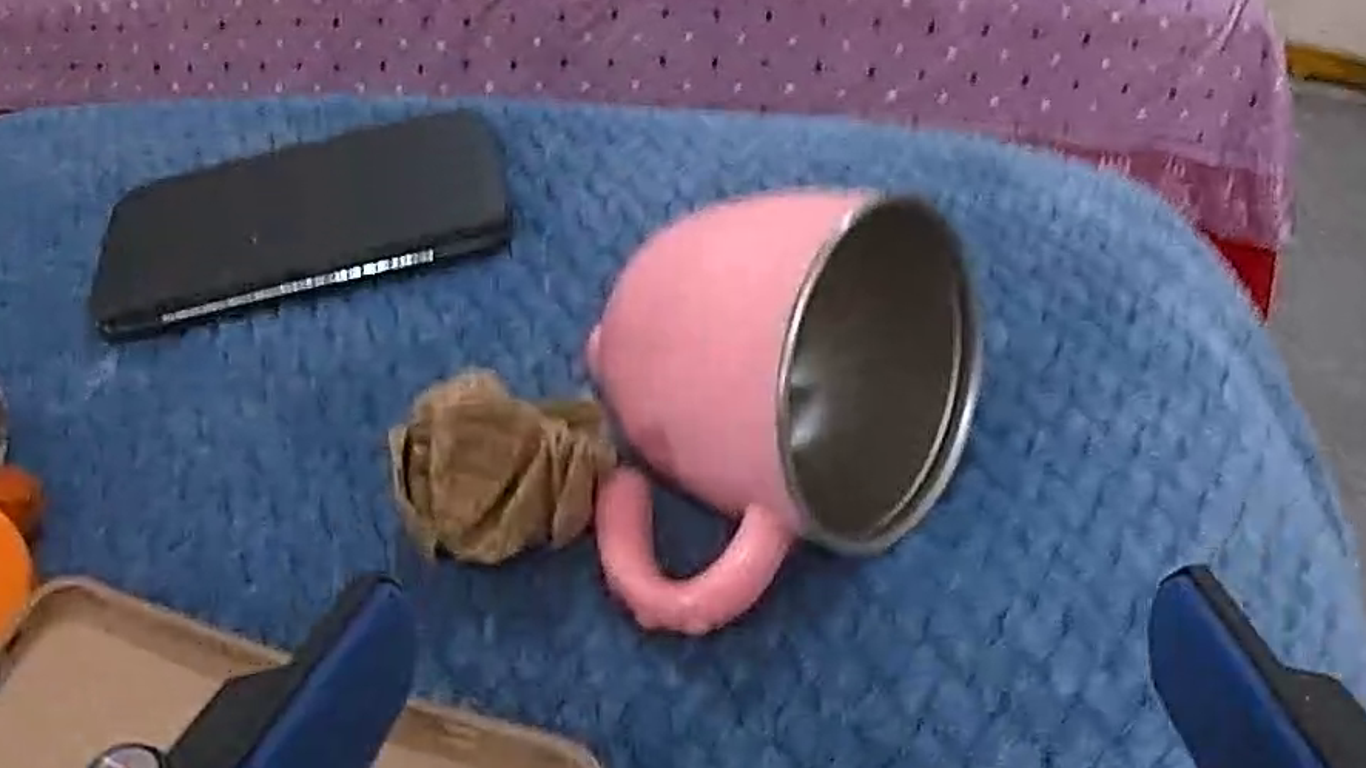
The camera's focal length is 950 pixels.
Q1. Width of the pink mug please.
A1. 8.8 cm

